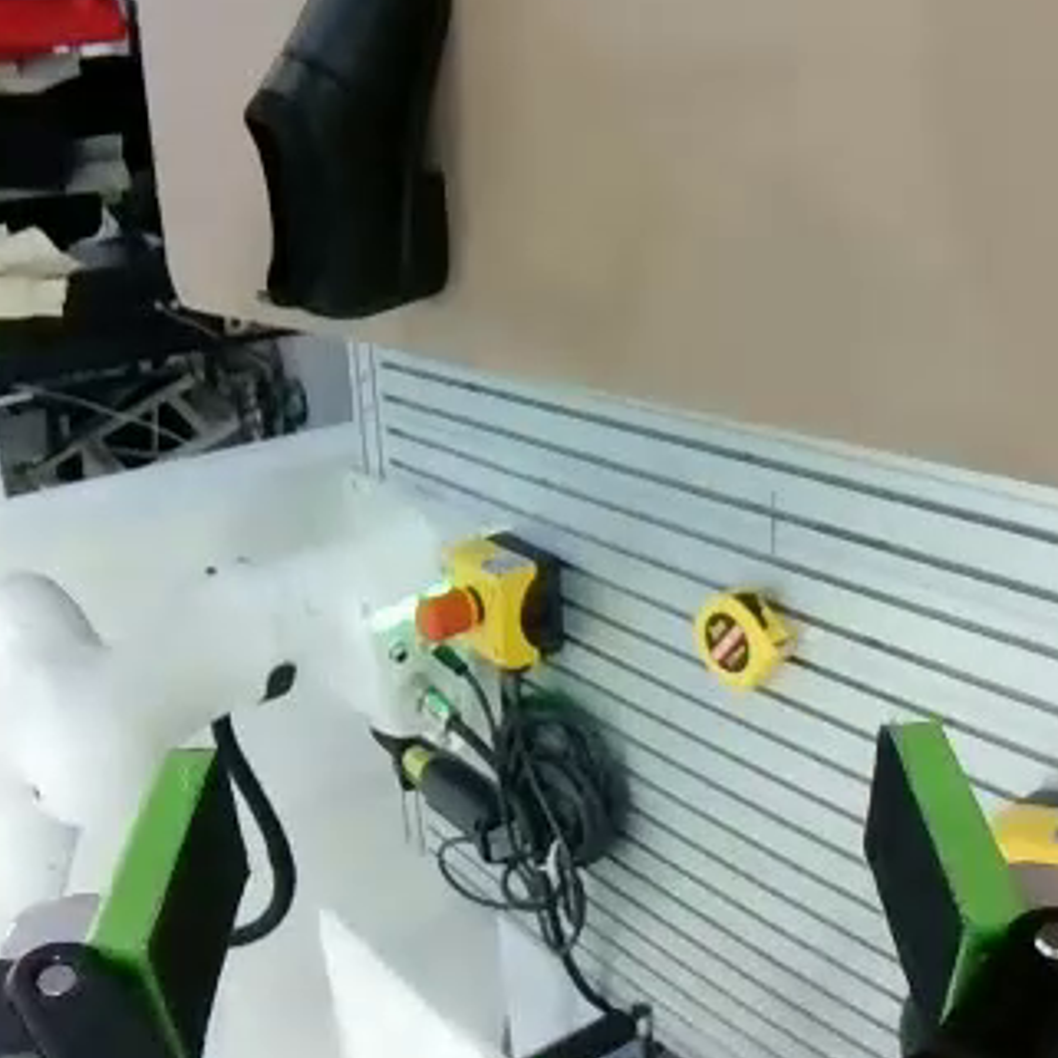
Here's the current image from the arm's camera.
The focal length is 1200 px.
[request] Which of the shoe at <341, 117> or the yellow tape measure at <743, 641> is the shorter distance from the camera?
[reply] The shoe
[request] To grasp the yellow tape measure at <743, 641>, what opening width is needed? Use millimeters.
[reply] 59 mm
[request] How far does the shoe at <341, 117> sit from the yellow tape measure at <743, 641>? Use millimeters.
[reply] 387 mm
